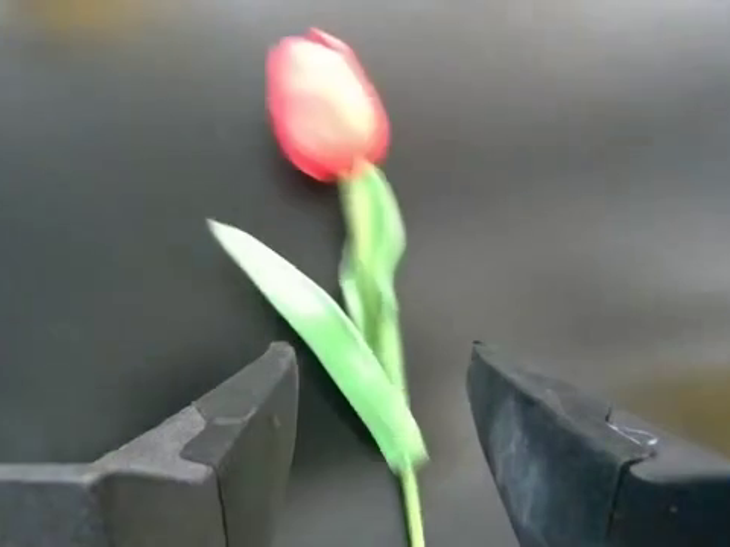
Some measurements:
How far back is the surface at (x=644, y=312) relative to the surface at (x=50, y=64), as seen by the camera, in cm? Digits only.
4.0

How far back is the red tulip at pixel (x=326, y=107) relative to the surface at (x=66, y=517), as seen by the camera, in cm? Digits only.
12.7

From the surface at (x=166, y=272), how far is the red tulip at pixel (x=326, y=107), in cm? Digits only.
7.9

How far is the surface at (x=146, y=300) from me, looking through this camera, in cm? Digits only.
16.7

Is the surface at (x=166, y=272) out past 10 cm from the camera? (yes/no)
yes

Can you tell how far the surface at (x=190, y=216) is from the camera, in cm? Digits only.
17.5

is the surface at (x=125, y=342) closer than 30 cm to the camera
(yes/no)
yes

